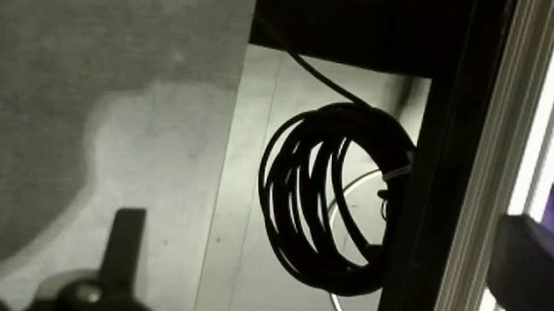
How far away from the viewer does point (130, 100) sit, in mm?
Approximately 208 millimetres.
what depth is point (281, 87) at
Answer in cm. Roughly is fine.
138 centimetres.
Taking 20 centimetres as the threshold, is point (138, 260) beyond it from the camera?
nope
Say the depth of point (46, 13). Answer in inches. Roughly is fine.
Looks like 7 inches.
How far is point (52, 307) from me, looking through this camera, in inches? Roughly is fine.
Approximately 4 inches.
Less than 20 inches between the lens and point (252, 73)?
nope
